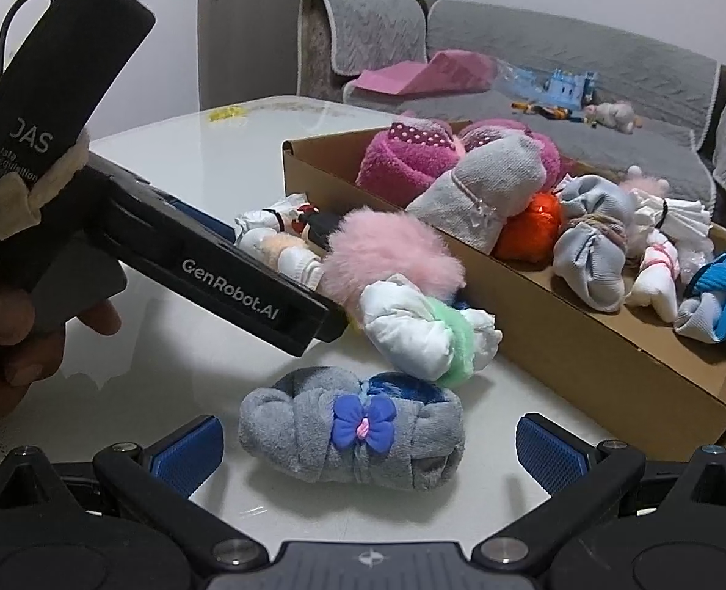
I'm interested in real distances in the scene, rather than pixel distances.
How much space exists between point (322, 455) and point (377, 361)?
0.079 meters

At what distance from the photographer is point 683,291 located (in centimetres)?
24.1

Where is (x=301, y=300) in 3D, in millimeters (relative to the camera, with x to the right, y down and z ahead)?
(-21, 2, 155)

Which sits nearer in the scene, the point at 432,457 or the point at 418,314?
the point at 432,457

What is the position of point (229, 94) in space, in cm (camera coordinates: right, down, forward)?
(-56.4, -85.0, 174.6)

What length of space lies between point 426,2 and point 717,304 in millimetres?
1872

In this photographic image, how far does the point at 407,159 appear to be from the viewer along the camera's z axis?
0.298 meters

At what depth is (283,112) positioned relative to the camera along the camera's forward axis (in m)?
0.633

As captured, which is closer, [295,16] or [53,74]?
[53,74]

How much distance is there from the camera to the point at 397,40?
1489 mm

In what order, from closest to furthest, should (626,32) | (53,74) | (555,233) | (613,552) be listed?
(613,552) < (53,74) < (555,233) < (626,32)

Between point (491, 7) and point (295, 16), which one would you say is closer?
point (491, 7)

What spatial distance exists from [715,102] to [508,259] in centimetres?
147.9

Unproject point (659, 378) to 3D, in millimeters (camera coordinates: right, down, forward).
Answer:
(111, 30, 142)

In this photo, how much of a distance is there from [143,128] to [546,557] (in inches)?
26.58

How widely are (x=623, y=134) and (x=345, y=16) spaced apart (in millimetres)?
927

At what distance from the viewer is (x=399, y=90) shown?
4.098 ft

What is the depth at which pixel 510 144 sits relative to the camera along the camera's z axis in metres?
0.245

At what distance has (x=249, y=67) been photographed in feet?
5.793

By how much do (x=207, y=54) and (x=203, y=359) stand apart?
1715 mm

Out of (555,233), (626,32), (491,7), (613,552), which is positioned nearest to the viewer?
(613,552)

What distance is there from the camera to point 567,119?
3.790 feet

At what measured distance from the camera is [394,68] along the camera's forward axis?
1406 mm
